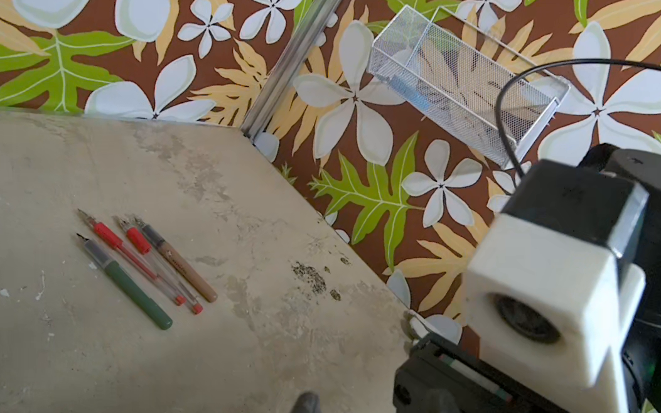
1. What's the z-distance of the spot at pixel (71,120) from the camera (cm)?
56.7 cm from the camera.
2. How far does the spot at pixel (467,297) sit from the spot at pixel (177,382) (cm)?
Around 33.9 cm.
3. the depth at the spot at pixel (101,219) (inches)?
18.5 in.
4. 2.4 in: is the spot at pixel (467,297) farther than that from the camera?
yes
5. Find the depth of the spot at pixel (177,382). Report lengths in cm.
Approximately 38.3 cm.
